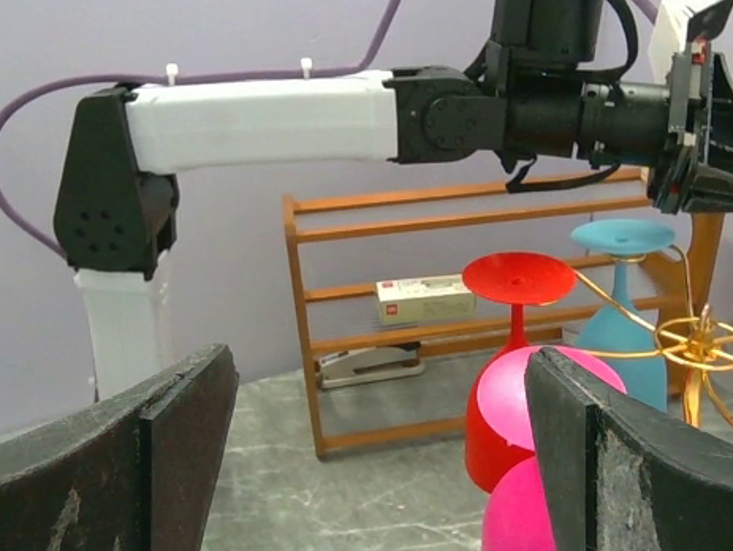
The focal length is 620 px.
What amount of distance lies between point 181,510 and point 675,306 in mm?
731

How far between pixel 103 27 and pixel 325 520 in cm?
60.0

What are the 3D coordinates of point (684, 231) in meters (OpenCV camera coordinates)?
(0.413, -0.057, 0.782)

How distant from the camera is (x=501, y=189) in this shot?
0.722m

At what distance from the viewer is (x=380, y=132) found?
1.373ft

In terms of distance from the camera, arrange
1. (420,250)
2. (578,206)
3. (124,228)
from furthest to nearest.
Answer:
(420,250) → (578,206) → (124,228)

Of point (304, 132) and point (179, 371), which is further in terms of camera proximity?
point (304, 132)

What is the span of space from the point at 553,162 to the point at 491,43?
2.004 ft

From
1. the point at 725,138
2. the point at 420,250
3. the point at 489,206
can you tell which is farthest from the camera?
the point at 420,250

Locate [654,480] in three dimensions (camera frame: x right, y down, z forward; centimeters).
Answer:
(3.5, 2.5, 7.3)

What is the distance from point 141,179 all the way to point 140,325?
4.52 inches

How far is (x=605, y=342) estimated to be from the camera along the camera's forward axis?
1.520 feet

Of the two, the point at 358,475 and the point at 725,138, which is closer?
the point at 725,138

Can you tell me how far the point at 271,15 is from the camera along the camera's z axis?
76.5 cm

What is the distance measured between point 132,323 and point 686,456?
459 millimetres

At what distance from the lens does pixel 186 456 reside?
121mm

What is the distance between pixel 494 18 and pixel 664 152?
14.2 centimetres

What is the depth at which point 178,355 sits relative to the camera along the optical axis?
89.2 cm

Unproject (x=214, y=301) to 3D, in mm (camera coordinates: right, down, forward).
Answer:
(-210, 36, 879)

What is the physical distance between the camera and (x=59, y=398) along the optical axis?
85.9cm

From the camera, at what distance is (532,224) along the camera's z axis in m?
1.012

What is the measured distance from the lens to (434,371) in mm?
897

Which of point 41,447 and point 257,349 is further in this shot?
point 257,349
